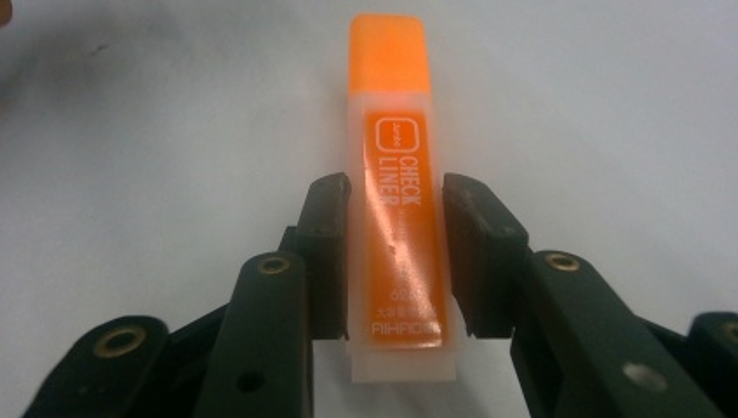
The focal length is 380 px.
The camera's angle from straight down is 30°.
